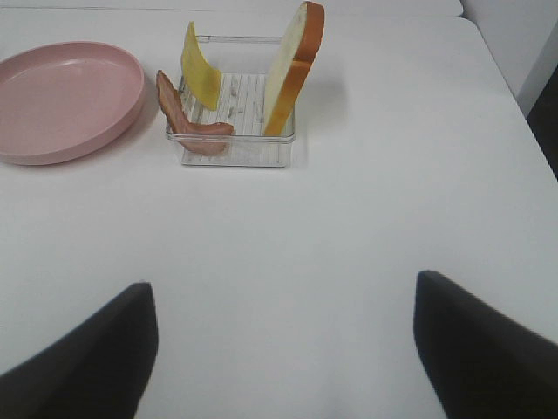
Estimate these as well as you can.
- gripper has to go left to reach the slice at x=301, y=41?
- no
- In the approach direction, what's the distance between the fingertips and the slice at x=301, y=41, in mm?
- 343 mm
